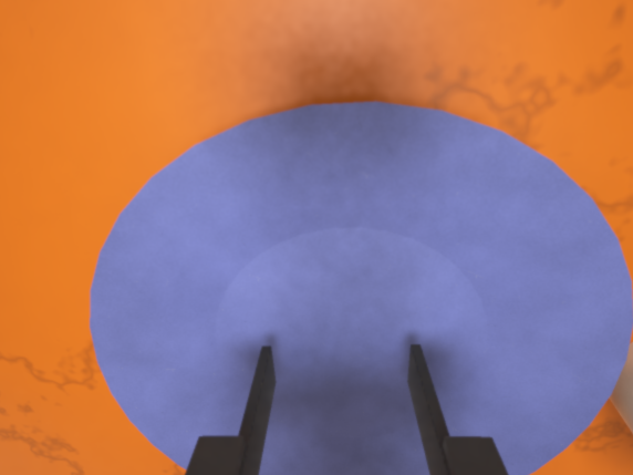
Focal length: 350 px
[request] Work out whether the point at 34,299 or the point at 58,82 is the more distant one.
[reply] The point at 34,299
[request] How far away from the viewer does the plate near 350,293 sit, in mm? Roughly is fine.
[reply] ~153 millimeters
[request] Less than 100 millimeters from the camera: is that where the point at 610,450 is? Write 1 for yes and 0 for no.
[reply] 0
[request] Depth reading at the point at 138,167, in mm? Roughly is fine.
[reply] ~139 millimeters
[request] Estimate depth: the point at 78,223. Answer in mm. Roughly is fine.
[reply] ~151 millimeters
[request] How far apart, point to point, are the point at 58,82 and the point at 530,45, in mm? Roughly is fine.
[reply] ~160 millimeters
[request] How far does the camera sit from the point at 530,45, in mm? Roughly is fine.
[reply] ~114 millimeters
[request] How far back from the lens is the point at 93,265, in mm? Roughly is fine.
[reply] ~159 millimeters
